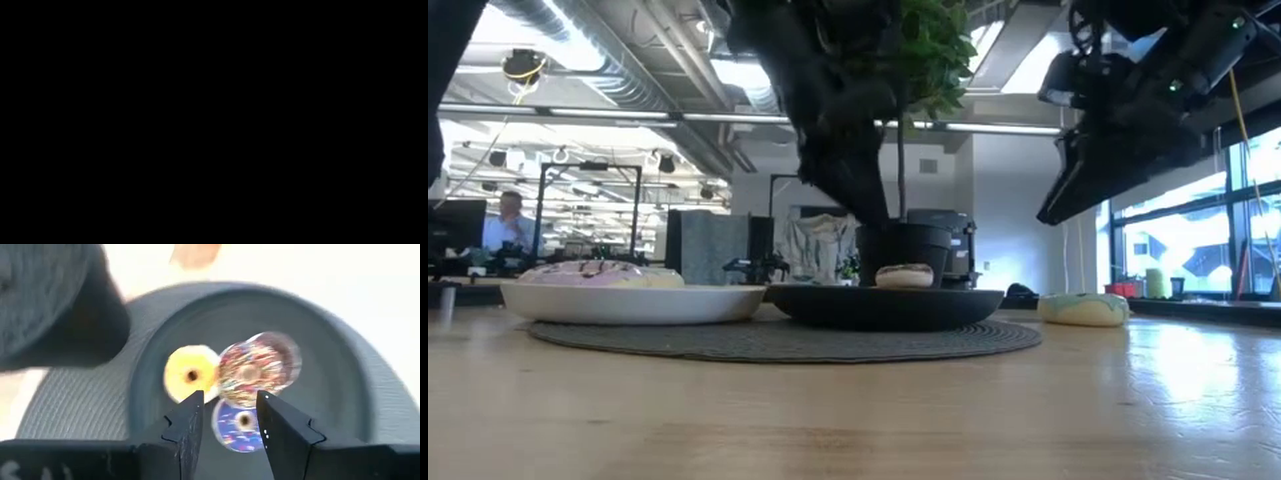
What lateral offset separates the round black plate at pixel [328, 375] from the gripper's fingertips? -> Right 9.4 cm.
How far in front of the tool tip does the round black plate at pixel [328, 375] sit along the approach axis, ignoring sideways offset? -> Approximately 7.9 cm.
